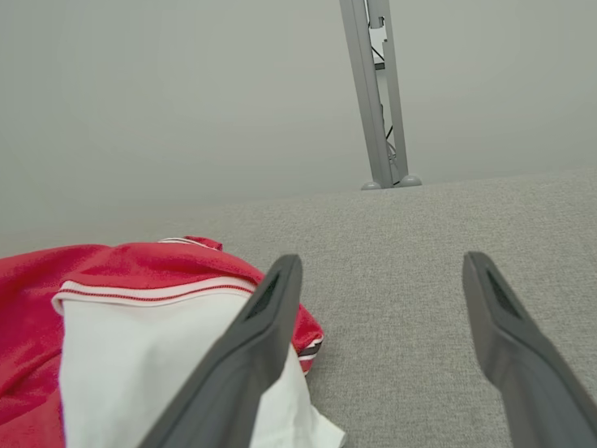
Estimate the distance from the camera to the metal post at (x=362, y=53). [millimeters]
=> 615 millimetres
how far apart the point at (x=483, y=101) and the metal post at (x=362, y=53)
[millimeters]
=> 206 millimetres
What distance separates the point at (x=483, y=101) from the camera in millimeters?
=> 602 millimetres
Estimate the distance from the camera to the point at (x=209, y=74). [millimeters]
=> 691 millimetres
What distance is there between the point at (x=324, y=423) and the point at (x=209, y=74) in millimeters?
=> 627 millimetres
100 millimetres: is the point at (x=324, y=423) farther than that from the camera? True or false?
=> true
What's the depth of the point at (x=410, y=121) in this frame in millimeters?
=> 652 millimetres
